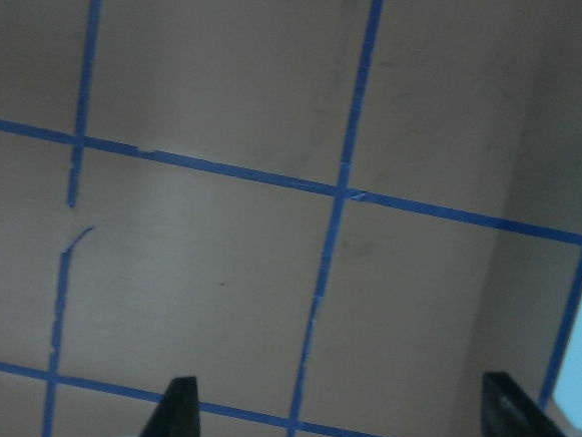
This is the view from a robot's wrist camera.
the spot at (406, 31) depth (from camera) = 40.7 centimetres
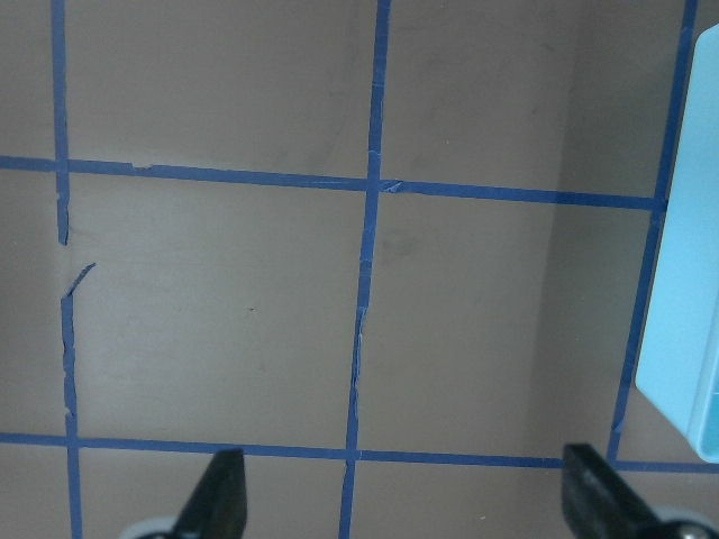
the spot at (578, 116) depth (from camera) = 41.7 centimetres
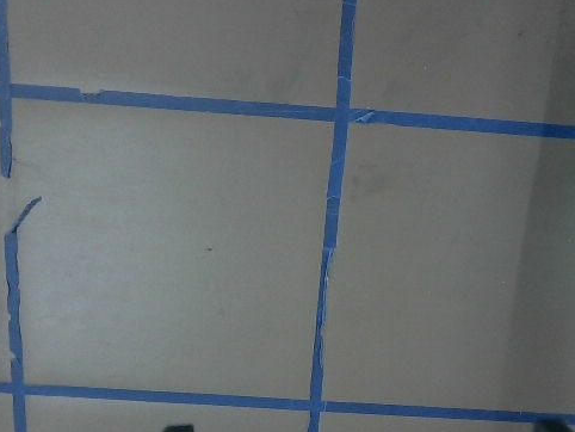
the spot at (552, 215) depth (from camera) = 42.2 centimetres
